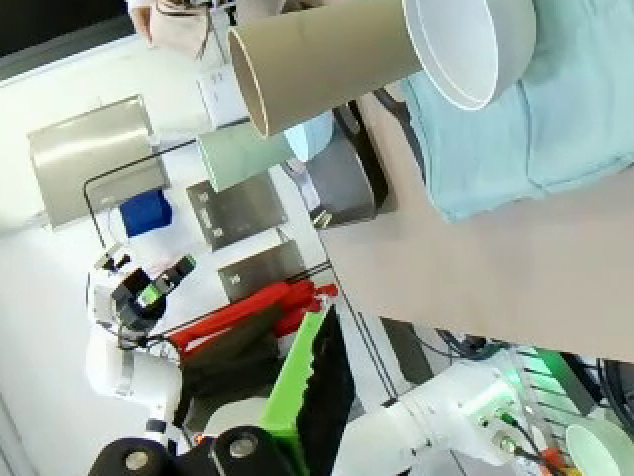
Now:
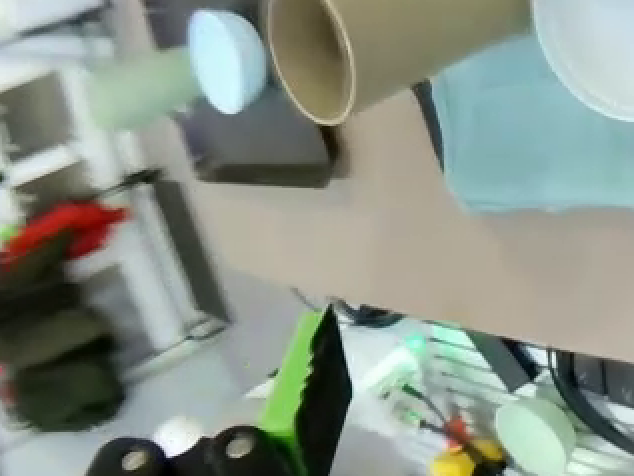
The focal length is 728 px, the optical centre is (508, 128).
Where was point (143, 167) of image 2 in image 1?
hidden
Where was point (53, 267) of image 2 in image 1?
[259, 341]
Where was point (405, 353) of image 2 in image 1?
[503, 384]
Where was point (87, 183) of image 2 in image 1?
[296, 262]
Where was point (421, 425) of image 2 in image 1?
[516, 452]
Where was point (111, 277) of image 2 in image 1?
hidden
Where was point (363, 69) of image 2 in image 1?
[269, 90]
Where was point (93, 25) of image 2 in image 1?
hidden
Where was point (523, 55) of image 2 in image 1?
hidden
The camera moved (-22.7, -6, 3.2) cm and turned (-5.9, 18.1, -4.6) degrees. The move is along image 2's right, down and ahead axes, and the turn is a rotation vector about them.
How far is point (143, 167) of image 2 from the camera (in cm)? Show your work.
Match in image 1: hidden, so can't triangulate
Estimated depth: about 395.2 cm
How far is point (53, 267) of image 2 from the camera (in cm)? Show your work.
Match in image 1: (259, 341)
Lens distortion: too large to triangulate
Estimated depth: about 347.6 cm
